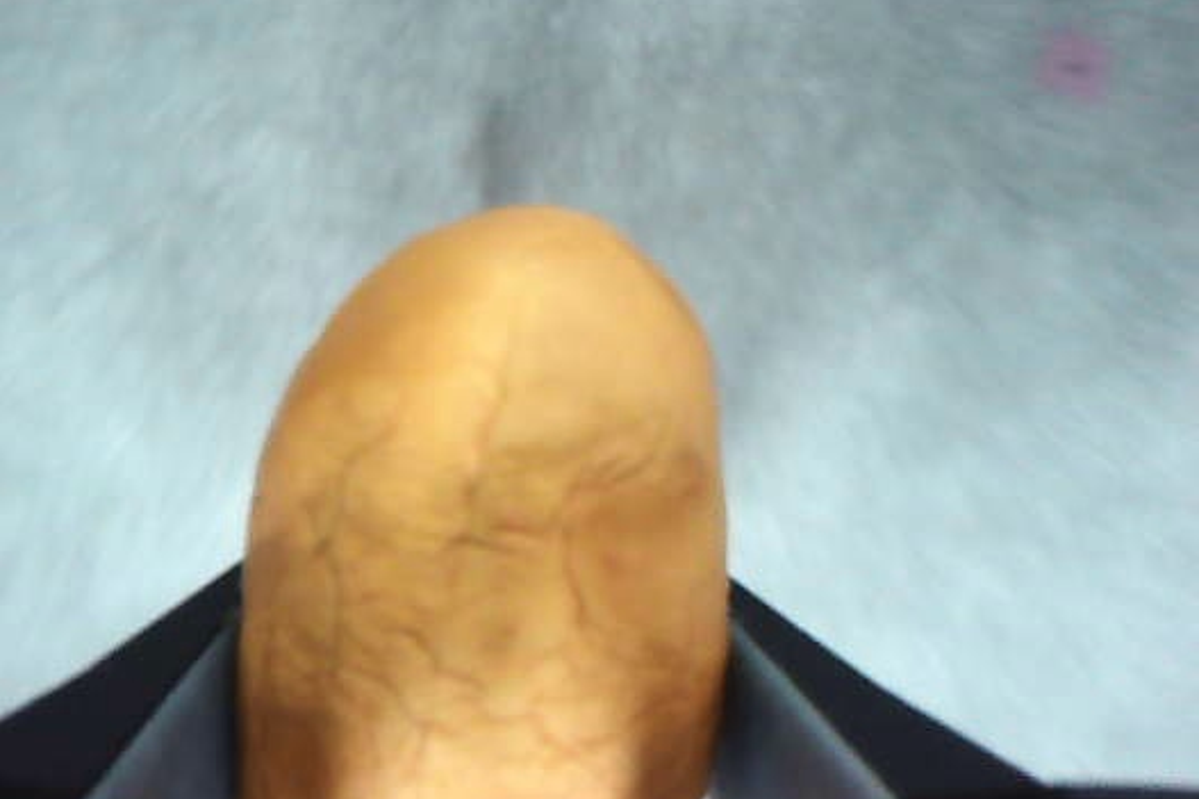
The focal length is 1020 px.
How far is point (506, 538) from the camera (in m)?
0.087
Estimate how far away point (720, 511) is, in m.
0.103
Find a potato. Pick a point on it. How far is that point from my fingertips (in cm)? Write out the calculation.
Where the fingertips would meet: at (497, 630), depth ≈ 12.3 cm
Potato: at (483, 647), depth ≈ 8.6 cm
Forward = object depth - fingertip depth = 8.6 - 12.3 = -3.7 cm
Right of the fingertips ≈ -0.1 cm
Down from the fingertips ≈ -0.7 cm
Straight-line distance = sqrt(forward^2 + right^2 + down^2) = sqrt((-3.7)^2 + (-0.1)^2 + (-0.7)^2) = 3.8 cm
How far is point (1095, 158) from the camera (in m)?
0.172
